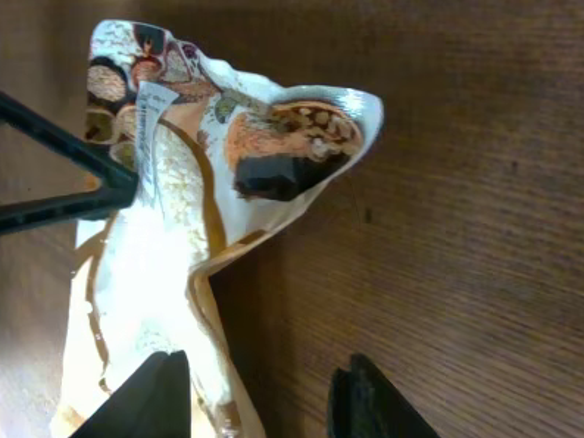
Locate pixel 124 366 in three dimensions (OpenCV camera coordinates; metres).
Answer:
(-0.071, 0.062, 0.197)

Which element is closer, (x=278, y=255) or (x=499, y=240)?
(x=499, y=240)

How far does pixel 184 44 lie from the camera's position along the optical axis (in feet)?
0.600

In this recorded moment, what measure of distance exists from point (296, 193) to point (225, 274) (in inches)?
2.50

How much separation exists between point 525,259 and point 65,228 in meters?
0.275

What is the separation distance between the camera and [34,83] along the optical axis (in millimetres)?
323

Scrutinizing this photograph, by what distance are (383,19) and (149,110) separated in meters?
0.094

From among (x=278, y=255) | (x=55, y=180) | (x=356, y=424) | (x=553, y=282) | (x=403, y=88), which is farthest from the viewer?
(x=55, y=180)

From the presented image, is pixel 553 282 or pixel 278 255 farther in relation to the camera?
pixel 278 255

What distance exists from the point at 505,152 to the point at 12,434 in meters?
0.480

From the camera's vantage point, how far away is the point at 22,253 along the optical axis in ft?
1.191

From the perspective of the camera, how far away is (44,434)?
35.4cm

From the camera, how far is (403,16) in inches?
5.13

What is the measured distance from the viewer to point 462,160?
0.123 meters

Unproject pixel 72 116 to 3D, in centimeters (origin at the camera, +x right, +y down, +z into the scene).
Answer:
(-13.5, -6.3, 28.1)

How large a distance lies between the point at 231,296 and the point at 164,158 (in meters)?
0.060

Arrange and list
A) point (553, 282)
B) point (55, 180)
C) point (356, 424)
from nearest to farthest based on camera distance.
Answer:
point (356, 424), point (553, 282), point (55, 180)

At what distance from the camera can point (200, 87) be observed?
0.172 metres

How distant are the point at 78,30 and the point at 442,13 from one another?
22.7cm

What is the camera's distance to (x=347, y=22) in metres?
0.143

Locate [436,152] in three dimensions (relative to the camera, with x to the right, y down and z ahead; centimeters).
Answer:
(3.7, -1.8, 12.7)

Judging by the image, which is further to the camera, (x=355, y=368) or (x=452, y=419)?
(x=452, y=419)

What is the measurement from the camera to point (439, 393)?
0.132 m
